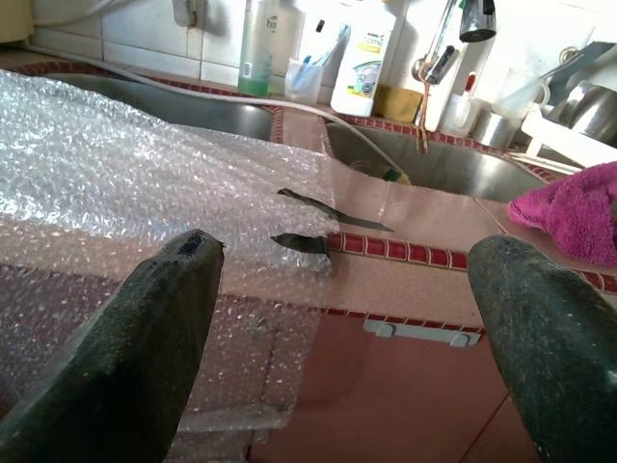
line length the surface at (123, 120) to the surface at (542, 54) - 801 mm
the surface at (78, 49) depth (from camera) - 778 mm
camera distance difference the surface at (542, 54) vs the surface at (4, 373) - 327 mm
direct distance the surface at (4, 373)–the surface at (78, 49) - 636 mm
3D distance between the surface at (112, 302) and the surface at (166, 319) - 10 mm
depth reading for the surface at (123, 120) - 377 mm
